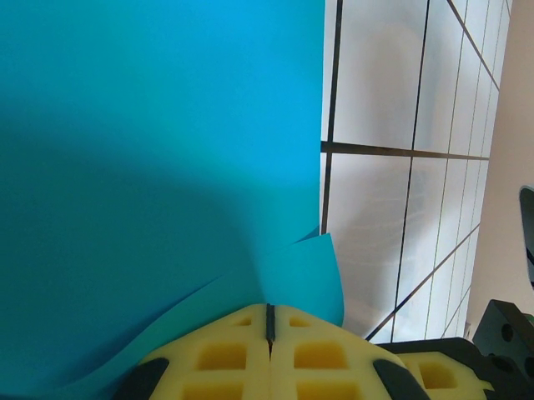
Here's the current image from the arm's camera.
[request] Up-down offset from the TCP line to the sheet near (150, 167), per the wrist camera? Answer in centimeters.
[reply] 4.9 cm up.
[request] Compared with the jaws, is the sheet near (150, 167) on the left or the right?
[reply] Left.
